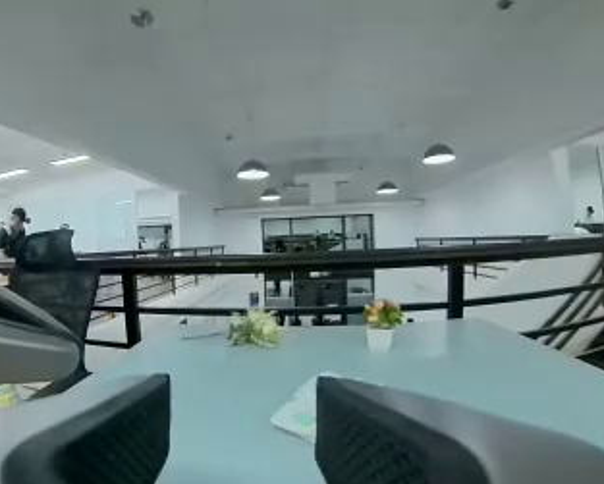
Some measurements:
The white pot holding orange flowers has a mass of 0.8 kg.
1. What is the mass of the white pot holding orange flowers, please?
The white pot has a mass of 0.8 kg.
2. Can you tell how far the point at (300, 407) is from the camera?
0.43 m
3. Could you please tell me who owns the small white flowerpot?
Sorry, the photo can't show that.
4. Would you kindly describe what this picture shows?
A light blue table with flowers and a sheet of paper on it stands beside a dark railing in a bright, white-walled room with hanging lamps, with dark gripper jaws in the foreground.
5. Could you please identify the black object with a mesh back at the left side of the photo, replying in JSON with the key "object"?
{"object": "office chair"}
